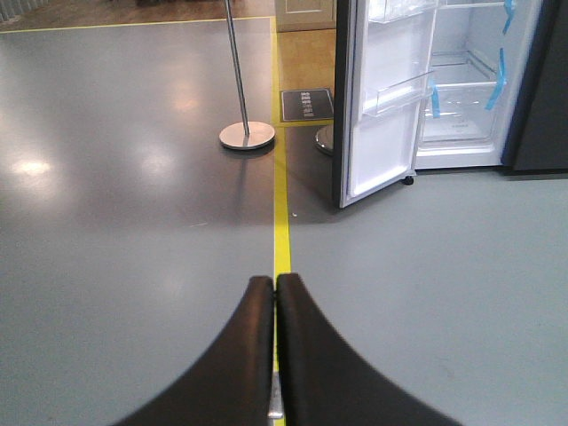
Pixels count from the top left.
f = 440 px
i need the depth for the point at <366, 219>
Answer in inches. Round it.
61

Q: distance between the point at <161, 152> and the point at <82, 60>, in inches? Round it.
76

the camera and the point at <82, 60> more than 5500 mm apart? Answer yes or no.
No.

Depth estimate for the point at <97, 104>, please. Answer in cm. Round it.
272

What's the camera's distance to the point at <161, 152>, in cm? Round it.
212

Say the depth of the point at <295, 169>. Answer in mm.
1881

